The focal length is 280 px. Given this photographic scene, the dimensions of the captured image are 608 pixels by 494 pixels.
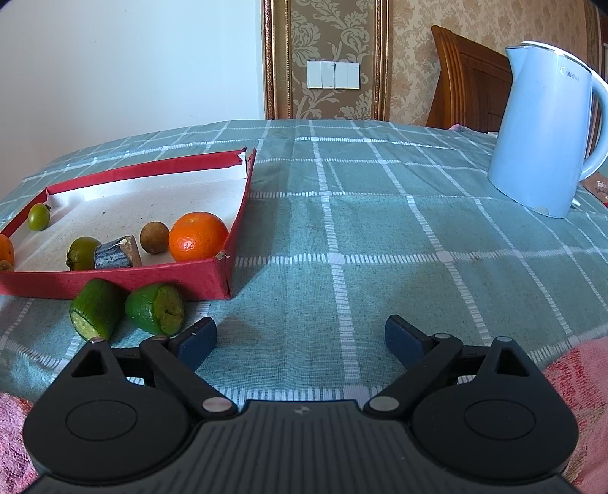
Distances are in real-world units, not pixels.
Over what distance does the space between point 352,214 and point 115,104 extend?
0.86 m

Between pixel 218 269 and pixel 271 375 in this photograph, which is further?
pixel 218 269

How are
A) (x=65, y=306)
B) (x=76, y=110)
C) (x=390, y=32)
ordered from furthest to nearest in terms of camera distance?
(x=390, y=32), (x=76, y=110), (x=65, y=306)

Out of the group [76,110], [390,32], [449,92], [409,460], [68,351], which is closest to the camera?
[409,460]

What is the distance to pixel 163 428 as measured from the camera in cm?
4.5

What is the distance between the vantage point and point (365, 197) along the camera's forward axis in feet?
0.93

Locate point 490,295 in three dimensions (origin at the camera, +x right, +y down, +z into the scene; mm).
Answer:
(138, 31, 173)

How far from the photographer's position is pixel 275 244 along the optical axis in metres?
0.22

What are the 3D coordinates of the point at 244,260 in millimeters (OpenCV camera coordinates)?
(-42, 5, 208)

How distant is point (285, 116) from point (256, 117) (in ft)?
0.40

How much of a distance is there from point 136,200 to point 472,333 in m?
0.34

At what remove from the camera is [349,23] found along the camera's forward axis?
25.47 inches

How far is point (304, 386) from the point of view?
5.13 inches

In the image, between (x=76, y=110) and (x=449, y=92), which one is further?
(x=449, y=92)

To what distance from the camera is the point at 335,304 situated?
173 mm

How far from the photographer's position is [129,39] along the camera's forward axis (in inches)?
21.67

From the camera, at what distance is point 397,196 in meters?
0.28

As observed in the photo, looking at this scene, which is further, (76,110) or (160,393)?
(76,110)

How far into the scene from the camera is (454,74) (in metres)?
0.76

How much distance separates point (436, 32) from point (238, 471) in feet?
3.96

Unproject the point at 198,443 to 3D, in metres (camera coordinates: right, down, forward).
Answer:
(-0.019, 0.036, 0.042)

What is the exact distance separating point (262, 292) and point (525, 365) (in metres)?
0.15
